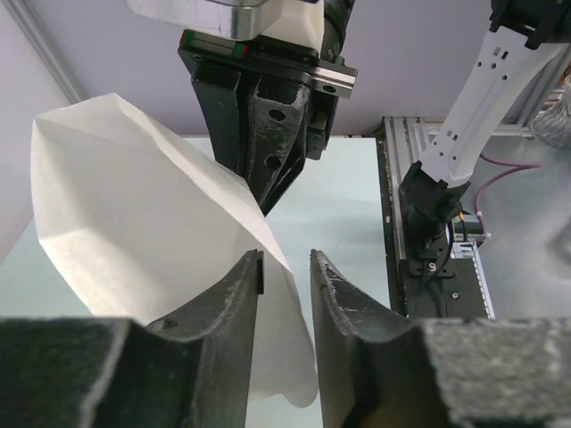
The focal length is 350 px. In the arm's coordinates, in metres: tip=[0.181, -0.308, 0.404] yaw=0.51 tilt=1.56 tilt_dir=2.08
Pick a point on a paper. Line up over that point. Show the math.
Paper: at (144, 222)
Where the gripper would land: (316, 418)
Error right in the image ≈ -0.074 m
Error up in the image ≈ 0.030 m
Image right, in the arm's axes = (cos(yaw), sin(yaw)) = (cos(0.51), sin(0.51)) = (0.873, 0.488)
Image up, in the arm's axes = (-sin(yaw), cos(yaw)) = (-0.488, 0.873)
Move = error right × image right + error up × image up = -0.074 × (0.873, 0.488) + 0.030 × (-0.488, 0.873) = (-0.079, -0.010) m
New position = tip + move = (0.181, -0.308) + (-0.079, -0.010) = (0.102, -0.318) m
Distance to move = √((-0.079)² + (-0.010)²) = 0.080 m
Lined up before the move (within 0.02 m)? 0.080 ≥ 0.02, so no
